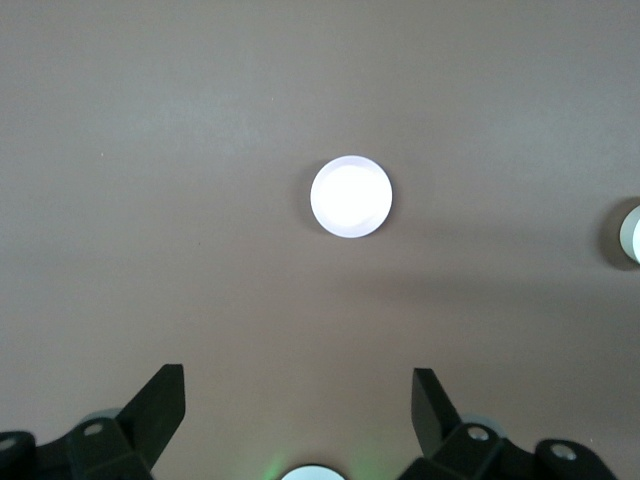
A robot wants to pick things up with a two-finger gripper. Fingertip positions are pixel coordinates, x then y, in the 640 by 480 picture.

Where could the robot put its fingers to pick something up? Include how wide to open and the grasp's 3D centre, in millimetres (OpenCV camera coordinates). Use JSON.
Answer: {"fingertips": [[301, 194], [343, 201]], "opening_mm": 67, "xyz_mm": [-2, -72, 609]}

